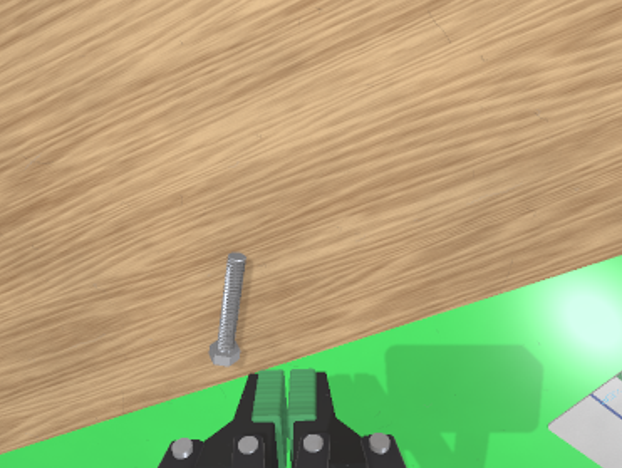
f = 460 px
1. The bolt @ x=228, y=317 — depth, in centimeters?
20.1 centimeters
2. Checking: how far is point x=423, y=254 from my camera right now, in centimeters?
19.5 centimeters
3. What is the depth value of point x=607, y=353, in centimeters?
21.3 centimeters
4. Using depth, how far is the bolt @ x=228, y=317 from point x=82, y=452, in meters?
0.133 meters
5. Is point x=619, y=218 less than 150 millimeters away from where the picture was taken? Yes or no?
No
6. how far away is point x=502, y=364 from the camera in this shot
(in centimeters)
21.7 centimeters
